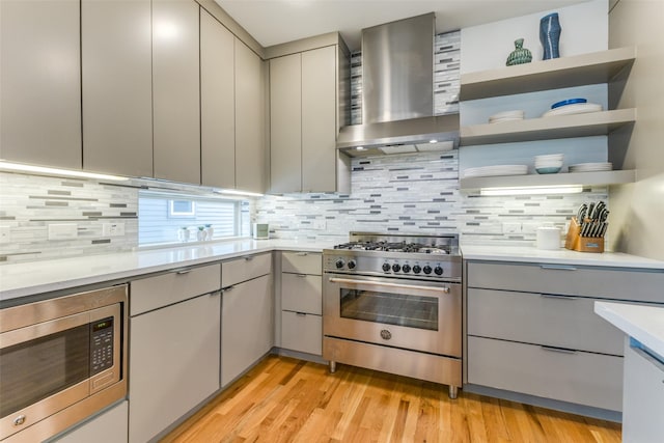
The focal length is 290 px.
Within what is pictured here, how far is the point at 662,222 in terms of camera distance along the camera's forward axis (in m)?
1.58

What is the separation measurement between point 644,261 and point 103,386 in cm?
271

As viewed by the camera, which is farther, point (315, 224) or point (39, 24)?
point (315, 224)

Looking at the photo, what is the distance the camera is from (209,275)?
1749mm

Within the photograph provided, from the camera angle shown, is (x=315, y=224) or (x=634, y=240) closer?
(x=634, y=240)

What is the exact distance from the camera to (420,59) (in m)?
2.30

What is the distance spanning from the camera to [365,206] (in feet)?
9.12

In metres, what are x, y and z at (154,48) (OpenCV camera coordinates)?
(-1.04, -1.02, 1.72)

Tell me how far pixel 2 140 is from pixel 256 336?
1.74 meters

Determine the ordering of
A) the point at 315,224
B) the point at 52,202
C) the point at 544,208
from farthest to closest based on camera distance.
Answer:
the point at 315,224, the point at 544,208, the point at 52,202

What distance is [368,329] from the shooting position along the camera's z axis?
6.89 ft

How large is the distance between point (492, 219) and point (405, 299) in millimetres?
1036

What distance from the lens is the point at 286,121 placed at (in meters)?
2.70

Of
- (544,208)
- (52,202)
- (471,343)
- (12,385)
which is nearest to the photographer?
(12,385)

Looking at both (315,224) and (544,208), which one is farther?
(315,224)

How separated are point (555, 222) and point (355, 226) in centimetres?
158

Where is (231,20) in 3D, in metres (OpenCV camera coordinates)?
(-0.79, -1.59, 2.32)

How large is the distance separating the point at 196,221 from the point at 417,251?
1915mm

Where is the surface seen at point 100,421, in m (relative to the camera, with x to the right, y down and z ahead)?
(-0.96, 0.83, 1.22)

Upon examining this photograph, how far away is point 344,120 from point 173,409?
239 cm

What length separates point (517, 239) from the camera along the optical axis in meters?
2.32

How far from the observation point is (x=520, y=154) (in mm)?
2281

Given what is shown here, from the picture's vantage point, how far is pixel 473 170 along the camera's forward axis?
2.17 meters
